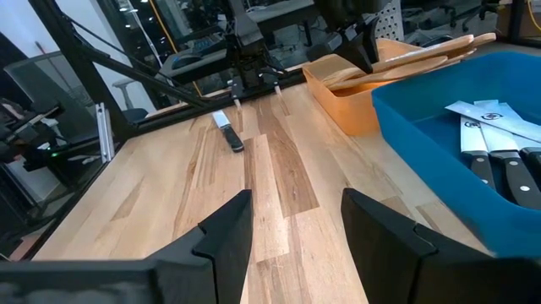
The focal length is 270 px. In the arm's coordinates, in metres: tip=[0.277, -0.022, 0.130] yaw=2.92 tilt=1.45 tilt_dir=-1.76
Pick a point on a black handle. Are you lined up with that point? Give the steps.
Black handle: at (478, 156)
Going straight down, the gripper lands: below the image
Offset right in the image ≈ 0.174 m
Offset up in the image ≈ 0.166 m
Image right, in the arm's axes = (cos(yaw), sin(yaw)) = (cos(2.92), sin(2.92)) = (-0.976, 0.220)
Image up, in the arm's axes = (-sin(yaw), cos(yaw)) = (-0.220, -0.976)
Move = offset right * image right + offset up * image up = 0.174 * (-0.976, 0.220) + 0.166 * (-0.220, -0.976) = (-0.206, -0.124) m
New position = tip + move = (0.277, -0.022) + (-0.206, -0.124) = (0.071, -0.146) m
Distance to move = sqrt((-0.206)^2 + (-0.124)^2) = 0.240 m
Lined up (within 0.02 m)? 0.240 >= 0.02, so no
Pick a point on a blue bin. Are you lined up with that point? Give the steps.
Blue bin: at (496, 76)
Going straight down, the gripper lands: below the image
Offset right in the image ≈ 0.270 m
Offset up in the image ≈ 0.284 m
Image right, in the arm's axes = (cos(yaw), sin(yaw)) = (cos(2.92), sin(2.92)) = (-0.976, 0.220)
Image up, in the arm's axes = (-sin(yaw), cos(yaw)) = (-0.220, -0.976)
Move = offset right * image right + offset up * image up = 0.270 * (-0.976, 0.220) + 0.284 * (-0.220, -0.976) = (-0.326, -0.218) m
New position = tip + move = (0.277, -0.022) + (-0.326, -0.218) = (-0.049, -0.240) m
Distance to move = sqrt((-0.326)^2 + (-0.218)^2) = 0.392 m
Lined up (within 0.02 m)? 0.392 >= 0.02, so no
